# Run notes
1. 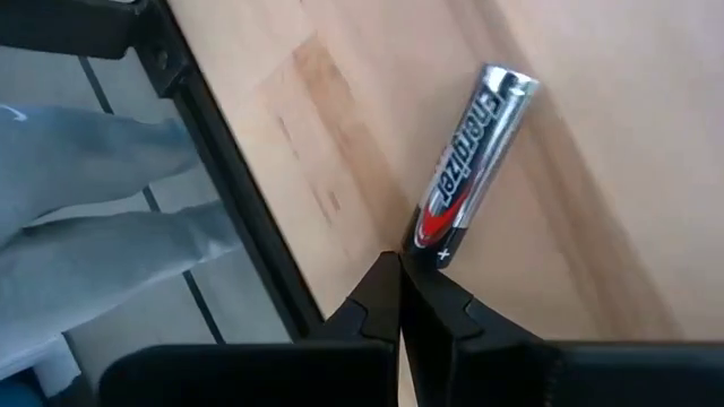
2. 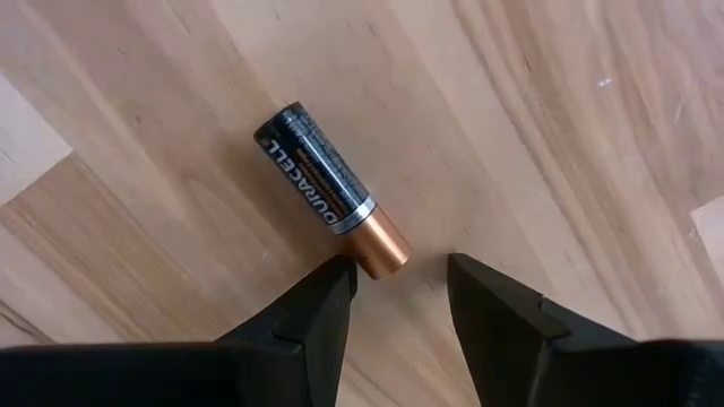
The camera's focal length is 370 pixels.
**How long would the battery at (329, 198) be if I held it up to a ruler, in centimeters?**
4.9

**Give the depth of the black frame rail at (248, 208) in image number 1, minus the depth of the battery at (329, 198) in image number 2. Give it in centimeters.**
4.2

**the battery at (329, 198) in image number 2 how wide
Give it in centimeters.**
1.3

